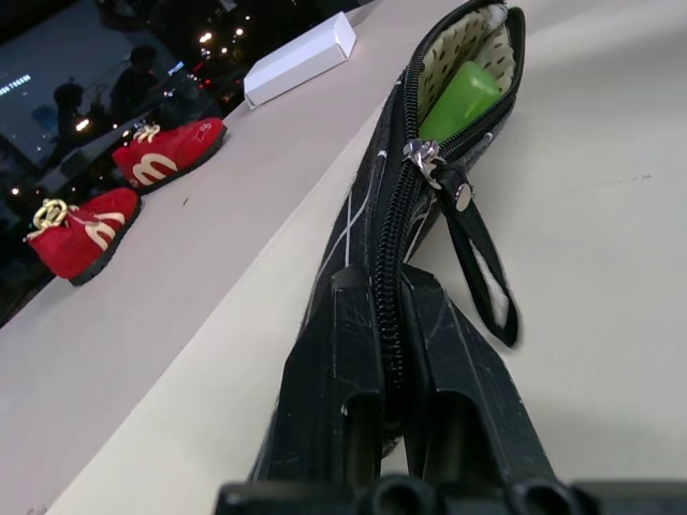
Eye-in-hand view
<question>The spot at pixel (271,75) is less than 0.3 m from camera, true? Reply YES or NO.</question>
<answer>NO</answer>
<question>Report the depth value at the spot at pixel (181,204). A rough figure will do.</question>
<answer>0.48 m</answer>
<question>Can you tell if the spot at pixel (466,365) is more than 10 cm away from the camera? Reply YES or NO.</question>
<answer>NO</answer>
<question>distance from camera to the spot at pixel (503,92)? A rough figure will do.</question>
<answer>0.17 m</answer>
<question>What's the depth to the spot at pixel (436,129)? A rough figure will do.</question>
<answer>0.17 m</answer>
